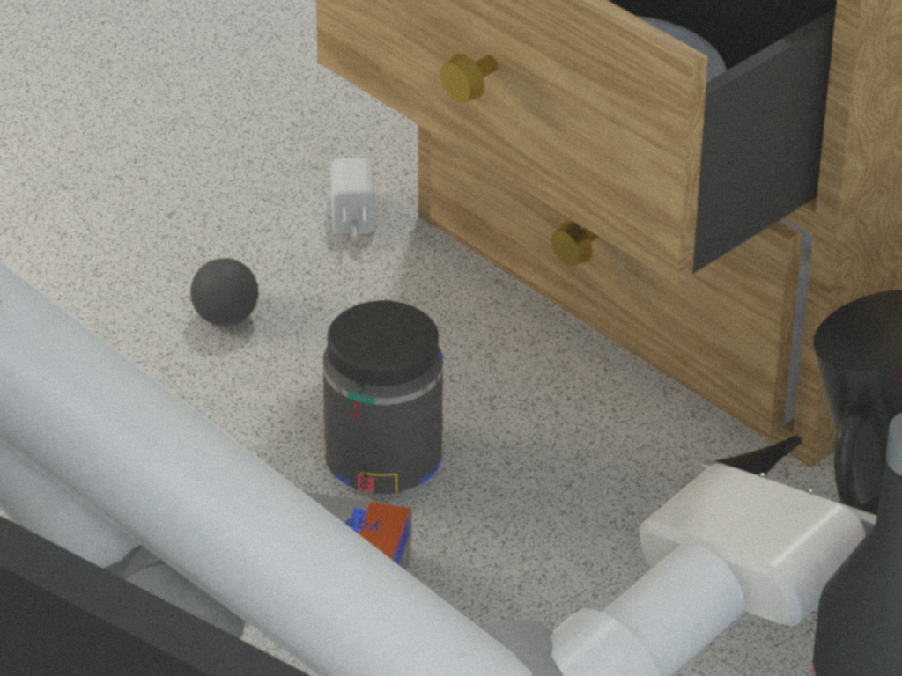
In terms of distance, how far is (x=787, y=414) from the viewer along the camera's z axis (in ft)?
6.224

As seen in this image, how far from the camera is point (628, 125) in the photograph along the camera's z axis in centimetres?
170.4

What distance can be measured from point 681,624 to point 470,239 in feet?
1.580

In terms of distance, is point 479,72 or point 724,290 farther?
point 724,290

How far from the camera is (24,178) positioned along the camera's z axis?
211.1 centimetres

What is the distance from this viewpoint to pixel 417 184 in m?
2.066

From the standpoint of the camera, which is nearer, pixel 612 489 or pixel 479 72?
pixel 479 72

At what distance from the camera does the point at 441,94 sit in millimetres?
1818

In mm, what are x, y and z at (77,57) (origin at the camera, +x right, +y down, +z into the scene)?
(-261, -195, 2221)

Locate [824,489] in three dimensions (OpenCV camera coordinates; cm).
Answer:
(22.0, 9.0, 187.9)

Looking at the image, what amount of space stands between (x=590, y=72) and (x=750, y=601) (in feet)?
0.977

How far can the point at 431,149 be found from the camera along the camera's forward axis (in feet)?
6.616

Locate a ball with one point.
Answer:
(224, 291)

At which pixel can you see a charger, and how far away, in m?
[352, 196], 2.045 m

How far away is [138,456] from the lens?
143.4 cm

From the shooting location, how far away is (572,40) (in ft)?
5.602

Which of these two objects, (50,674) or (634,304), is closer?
(50,674)

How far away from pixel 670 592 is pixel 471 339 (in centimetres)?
40.6

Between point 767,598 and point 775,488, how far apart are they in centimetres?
6.9
